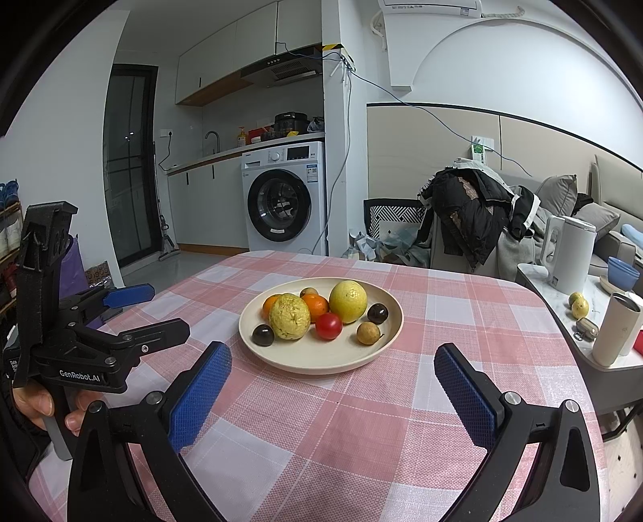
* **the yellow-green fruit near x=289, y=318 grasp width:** 1.8 in
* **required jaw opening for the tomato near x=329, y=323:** 1.1 in
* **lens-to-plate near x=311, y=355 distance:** 9.8 in
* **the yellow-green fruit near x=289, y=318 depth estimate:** 10.1 in
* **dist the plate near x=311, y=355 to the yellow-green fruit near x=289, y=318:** 1.8 in
